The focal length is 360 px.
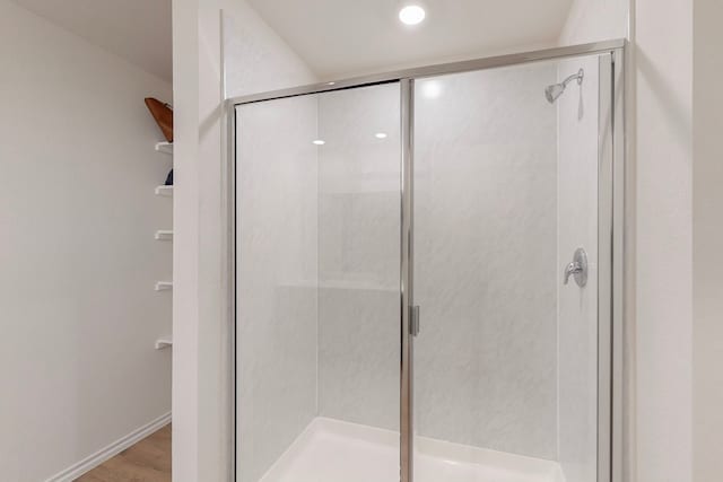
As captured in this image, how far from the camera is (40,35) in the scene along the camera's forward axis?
1894 mm

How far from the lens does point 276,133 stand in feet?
5.40

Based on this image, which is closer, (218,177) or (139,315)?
(218,177)

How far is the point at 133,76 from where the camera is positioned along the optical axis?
2.39 metres

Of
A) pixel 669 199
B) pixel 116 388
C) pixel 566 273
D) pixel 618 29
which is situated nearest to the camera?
pixel 669 199

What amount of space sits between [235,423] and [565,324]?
146cm

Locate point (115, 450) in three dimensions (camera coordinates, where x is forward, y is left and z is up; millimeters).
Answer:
(2258, 1522, -1302)

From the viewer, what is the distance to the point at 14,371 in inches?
71.1

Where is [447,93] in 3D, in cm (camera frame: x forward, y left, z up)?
(152, -36, 62)

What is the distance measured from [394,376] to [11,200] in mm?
2032

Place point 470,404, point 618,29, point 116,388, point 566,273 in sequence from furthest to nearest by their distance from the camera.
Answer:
point 116,388 → point 470,404 → point 566,273 → point 618,29

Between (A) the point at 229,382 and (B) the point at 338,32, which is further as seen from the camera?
(B) the point at 338,32

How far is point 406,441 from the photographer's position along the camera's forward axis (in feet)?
4.73

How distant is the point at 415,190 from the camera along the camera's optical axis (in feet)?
4.74

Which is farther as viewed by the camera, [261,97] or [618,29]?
[261,97]

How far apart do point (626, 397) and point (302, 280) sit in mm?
1281

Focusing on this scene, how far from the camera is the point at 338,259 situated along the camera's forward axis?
1692 millimetres

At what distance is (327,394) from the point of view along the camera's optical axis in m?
1.79

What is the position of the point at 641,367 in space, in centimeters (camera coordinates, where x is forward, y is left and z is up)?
(105, -80, -36)

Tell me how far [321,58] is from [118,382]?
2357 millimetres

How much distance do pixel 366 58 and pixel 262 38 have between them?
2.09 ft

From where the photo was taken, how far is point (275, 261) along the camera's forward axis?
1.70 meters

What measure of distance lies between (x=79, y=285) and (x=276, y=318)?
129 cm
